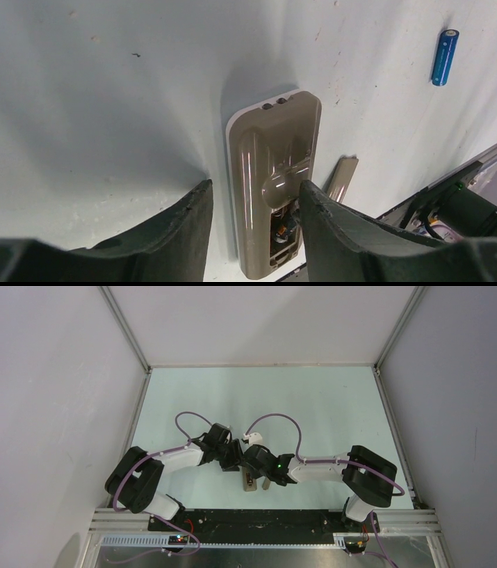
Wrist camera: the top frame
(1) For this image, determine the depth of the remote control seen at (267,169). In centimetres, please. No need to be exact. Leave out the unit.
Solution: 14
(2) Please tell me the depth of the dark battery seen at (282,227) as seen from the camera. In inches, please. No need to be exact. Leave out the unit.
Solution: 7
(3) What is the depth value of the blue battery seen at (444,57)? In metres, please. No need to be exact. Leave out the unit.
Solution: 0.21
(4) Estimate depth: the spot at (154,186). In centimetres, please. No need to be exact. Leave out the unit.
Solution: 13
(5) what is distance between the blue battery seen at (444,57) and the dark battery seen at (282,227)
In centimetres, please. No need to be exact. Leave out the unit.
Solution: 17
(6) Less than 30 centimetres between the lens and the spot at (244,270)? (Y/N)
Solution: Y
